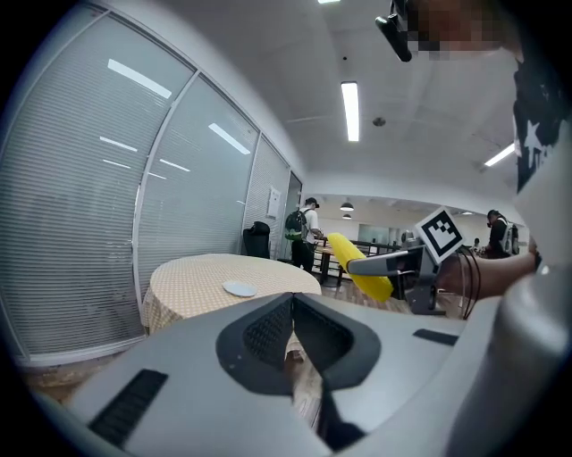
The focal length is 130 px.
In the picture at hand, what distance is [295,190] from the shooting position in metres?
3.210

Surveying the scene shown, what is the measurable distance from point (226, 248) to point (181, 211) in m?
0.636

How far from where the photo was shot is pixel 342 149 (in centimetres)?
316.7

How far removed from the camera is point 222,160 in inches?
47.15

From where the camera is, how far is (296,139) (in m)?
2.736

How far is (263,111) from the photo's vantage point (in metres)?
1.619

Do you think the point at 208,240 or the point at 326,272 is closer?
the point at 208,240

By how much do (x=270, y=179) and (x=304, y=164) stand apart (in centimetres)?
172.6

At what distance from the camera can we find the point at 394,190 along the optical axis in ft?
8.629

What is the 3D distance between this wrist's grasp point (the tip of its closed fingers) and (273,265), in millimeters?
1005

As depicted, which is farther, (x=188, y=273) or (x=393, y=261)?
(x=188, y=273)

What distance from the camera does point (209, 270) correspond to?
73.0 cm

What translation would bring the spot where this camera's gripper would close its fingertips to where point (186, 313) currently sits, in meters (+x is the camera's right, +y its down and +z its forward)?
(-0.328, 0.220, 0.214)

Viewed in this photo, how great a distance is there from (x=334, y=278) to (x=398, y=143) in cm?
374.0

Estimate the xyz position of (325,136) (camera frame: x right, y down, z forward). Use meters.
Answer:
(0.929, -2.235, 2.853)

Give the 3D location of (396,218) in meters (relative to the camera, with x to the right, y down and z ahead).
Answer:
(3.372, -0.290, 3.520)

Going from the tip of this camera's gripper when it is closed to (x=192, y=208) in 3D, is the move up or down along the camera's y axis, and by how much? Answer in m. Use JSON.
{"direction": "up", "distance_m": 0.217}

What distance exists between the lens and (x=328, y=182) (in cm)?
332.4

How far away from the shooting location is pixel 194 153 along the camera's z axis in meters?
0.921

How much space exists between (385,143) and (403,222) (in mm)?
2410

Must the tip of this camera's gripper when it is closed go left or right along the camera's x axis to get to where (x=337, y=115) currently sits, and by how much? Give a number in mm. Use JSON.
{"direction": "right", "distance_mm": 877}

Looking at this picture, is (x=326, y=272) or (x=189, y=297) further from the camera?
(x=326, y=272)

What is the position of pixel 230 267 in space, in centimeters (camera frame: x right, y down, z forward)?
(-39.5, 27.4, 86.7)

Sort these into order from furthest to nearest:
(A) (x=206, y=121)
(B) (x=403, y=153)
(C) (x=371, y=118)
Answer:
(B) (x=403, y=153)
(C) (x=371, y=118)
(A) (x=206, y=121)

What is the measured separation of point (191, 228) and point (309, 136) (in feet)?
10.927

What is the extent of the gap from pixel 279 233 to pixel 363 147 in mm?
3063

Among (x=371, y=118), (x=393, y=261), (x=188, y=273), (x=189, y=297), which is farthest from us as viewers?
(x=371, y=118)
